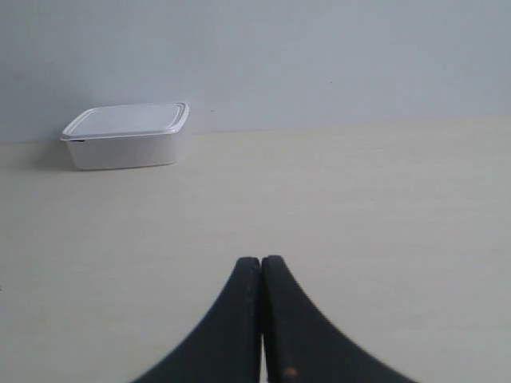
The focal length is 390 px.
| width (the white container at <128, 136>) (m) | 0.18 |
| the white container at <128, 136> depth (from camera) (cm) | 59 |
